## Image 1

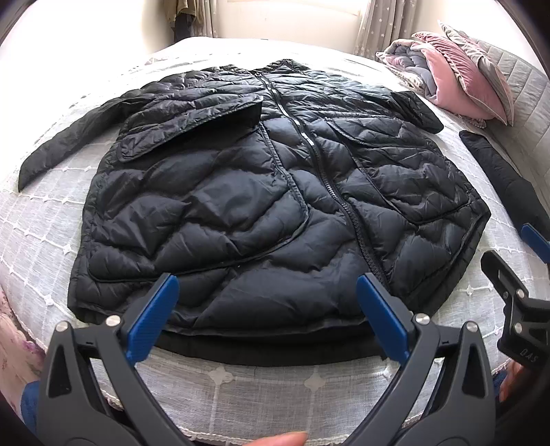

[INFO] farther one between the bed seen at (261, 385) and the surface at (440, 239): the surface at (440, 239)
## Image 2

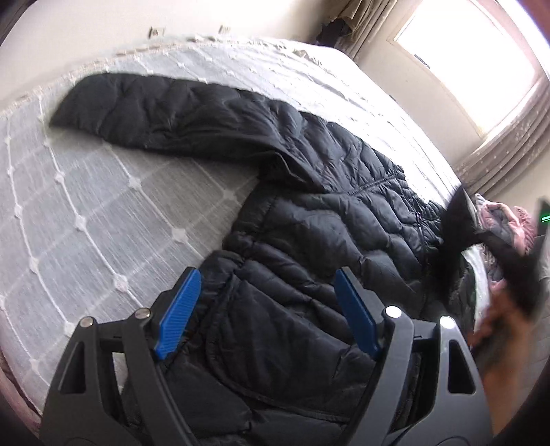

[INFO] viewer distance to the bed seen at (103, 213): 6 in
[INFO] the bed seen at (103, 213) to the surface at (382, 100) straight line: 41 in
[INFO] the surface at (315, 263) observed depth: 8 in
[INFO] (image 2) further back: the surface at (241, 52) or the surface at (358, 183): the surface at (241, 52)
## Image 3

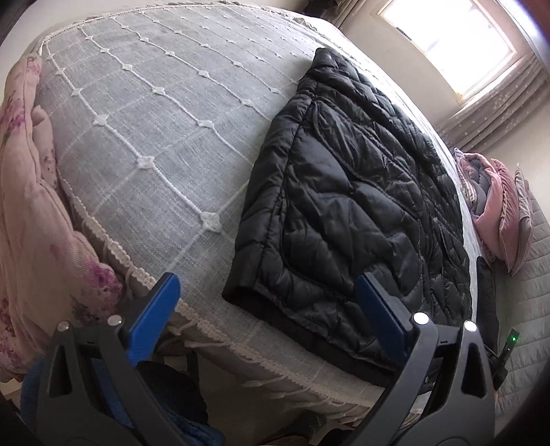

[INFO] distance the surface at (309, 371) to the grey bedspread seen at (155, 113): 11 in
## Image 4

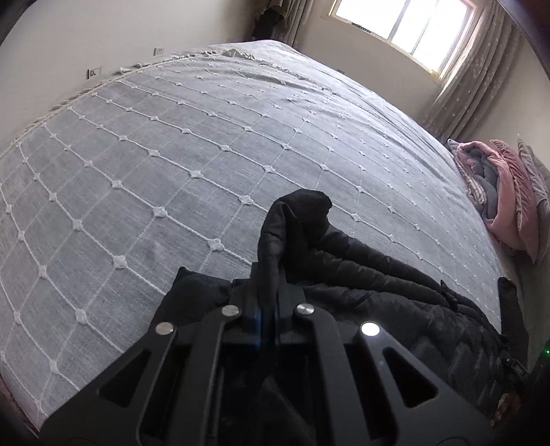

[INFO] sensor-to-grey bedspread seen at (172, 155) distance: 10 in
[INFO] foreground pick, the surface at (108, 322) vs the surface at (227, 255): the surface at (108, 322)
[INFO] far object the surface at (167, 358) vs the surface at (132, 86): the surface at (132, 86)
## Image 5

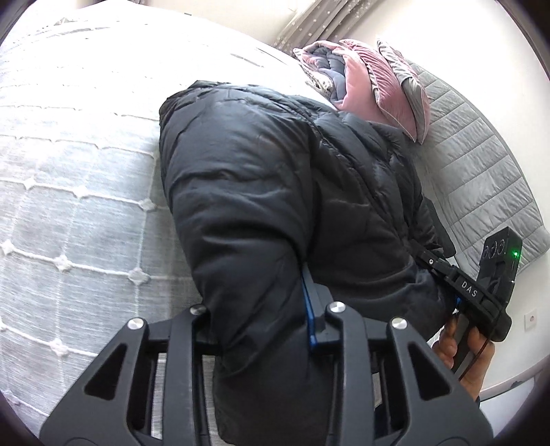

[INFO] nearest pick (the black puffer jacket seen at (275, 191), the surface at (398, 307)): the black puffer jacket seen at (275, 191)
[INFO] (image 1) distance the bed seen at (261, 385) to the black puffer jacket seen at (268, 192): 6 in
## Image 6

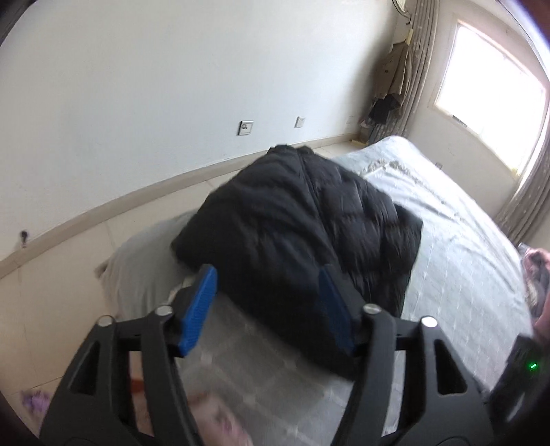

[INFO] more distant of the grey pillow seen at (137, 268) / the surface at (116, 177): the surface at (116, 177)
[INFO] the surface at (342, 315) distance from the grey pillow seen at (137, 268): 9 in
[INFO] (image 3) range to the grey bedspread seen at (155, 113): 7 in
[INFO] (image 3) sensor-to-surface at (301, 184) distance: 7 in
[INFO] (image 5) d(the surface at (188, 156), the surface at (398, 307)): 8 in
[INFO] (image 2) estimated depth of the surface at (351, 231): 9 in
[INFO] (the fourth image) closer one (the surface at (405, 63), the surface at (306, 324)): the surface at (306, 324)
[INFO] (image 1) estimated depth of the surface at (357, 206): 7 in
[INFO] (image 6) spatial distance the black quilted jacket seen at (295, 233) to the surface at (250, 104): 41 in
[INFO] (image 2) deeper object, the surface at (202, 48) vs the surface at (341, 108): the surface at (341, 108)
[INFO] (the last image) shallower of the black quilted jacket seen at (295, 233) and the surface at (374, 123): the black quilted jacket seen at (295, 233)
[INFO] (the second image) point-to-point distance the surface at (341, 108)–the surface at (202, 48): 15 in
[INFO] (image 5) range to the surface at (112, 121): 7 in
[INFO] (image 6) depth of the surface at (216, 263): 7 in
